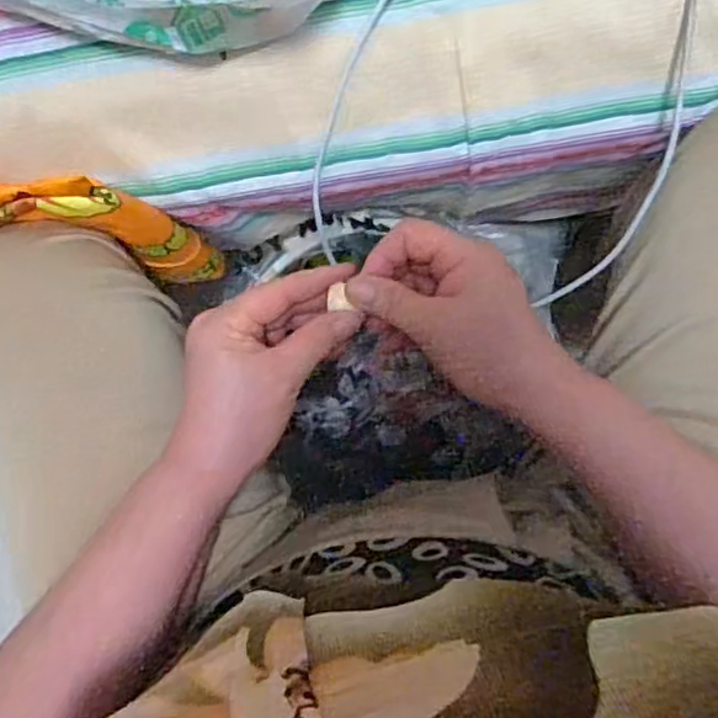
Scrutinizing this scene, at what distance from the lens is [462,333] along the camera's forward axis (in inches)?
14.54

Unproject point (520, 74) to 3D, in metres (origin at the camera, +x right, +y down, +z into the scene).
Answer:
(0.090, -0.160, 0.392)

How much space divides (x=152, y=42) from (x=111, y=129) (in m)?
0.073

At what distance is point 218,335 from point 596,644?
0.217 m

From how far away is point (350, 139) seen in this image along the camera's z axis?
406mm

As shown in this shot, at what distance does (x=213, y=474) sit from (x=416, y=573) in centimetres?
10.6

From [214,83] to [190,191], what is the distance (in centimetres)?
7.1

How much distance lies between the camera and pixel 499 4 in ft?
1.203

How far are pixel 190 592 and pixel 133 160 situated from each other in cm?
23.7

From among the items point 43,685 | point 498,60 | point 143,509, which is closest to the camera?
point 43,685

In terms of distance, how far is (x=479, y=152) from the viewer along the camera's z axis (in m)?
0.417

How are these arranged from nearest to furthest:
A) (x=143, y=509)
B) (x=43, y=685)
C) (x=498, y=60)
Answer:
(x=43, y=685), (x=143, y=509), (x=498, y=60)

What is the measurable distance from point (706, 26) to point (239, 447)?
32.5 cm

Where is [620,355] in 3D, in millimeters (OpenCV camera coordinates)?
(140, -5, 404)

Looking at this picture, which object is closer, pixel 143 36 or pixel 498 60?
pixel 143 36

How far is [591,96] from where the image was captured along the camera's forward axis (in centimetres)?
40.4

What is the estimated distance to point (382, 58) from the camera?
374mm

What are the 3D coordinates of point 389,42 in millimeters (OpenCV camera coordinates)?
(16, -170, 368)

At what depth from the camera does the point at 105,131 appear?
0.394 meters

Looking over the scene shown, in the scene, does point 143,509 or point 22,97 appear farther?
point 22,97

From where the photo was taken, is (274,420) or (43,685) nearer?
(43,685)

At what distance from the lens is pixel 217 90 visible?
0.382 meters

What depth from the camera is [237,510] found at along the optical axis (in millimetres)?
414
